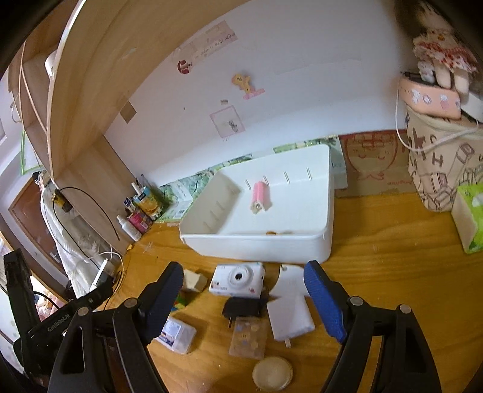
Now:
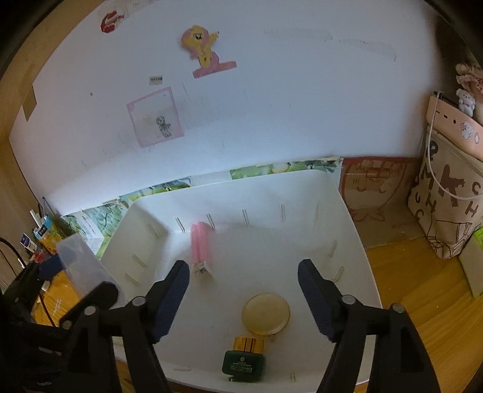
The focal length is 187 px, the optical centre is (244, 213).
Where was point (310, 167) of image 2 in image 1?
[319, 143]
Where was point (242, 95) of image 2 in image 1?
[271, 106]
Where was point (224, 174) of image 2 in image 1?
[270, 150]
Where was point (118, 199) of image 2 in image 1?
[207, 170]
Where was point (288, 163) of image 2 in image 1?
[305, 142]
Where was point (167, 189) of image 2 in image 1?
[239, 161]
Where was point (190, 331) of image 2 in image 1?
hidden
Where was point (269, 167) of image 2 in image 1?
[294, 145]
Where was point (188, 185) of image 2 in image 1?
[250, 158]
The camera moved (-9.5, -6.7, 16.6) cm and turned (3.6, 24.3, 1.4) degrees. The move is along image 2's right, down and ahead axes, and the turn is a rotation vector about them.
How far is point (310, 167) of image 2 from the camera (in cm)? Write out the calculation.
Match in image 1: (319, 143)
Lens distortion: too large to triangulate
Estimated depth ≈ 23.4 cm
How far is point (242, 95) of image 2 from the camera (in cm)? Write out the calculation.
Match in image 1: (271, 106)
Lens distortion: too large to triangulate
Estimated depth ≈ 18.1 cm
